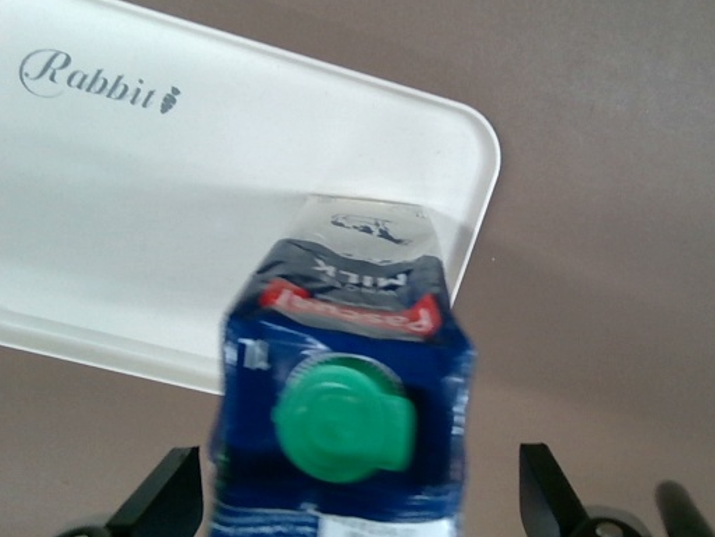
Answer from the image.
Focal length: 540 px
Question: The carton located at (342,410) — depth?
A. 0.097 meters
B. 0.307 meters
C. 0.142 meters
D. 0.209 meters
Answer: C

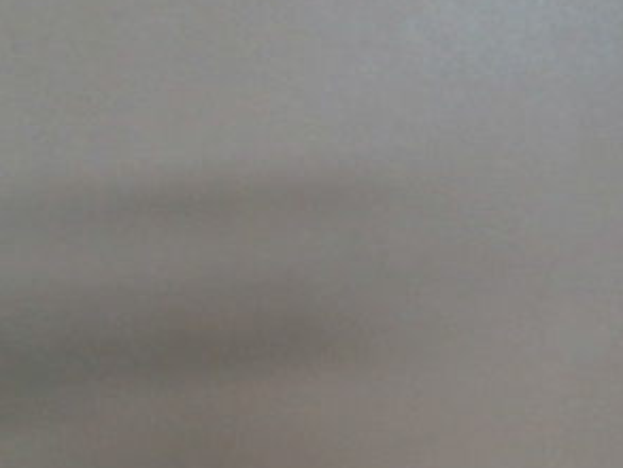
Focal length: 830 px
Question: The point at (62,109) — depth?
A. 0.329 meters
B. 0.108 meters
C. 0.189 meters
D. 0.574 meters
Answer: D

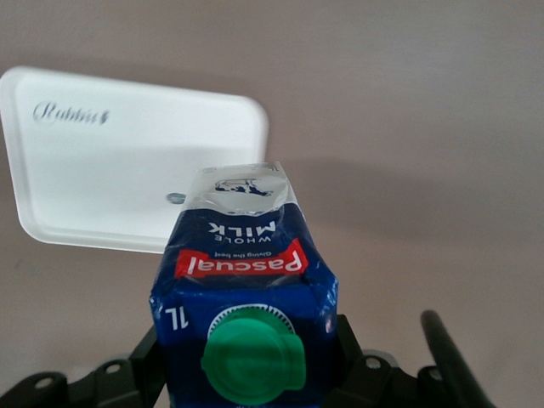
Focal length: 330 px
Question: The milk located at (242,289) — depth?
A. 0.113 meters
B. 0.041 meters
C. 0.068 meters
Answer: A

